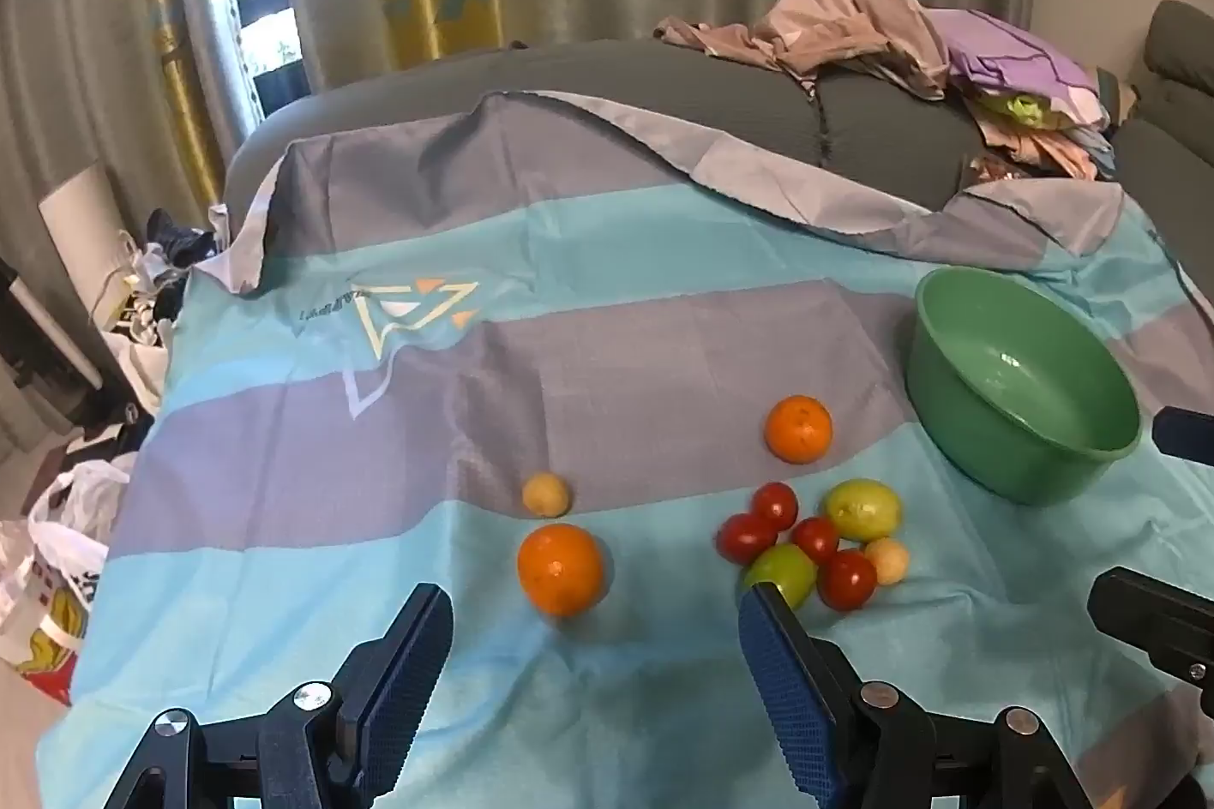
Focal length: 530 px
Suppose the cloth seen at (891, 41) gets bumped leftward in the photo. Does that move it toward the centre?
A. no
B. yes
B.
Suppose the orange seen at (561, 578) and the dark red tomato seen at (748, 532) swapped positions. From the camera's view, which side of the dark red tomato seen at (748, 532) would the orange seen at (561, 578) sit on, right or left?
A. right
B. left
A.
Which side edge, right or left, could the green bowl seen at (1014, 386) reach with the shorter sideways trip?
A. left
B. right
B.
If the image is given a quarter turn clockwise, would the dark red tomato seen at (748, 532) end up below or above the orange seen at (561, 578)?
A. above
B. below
B.
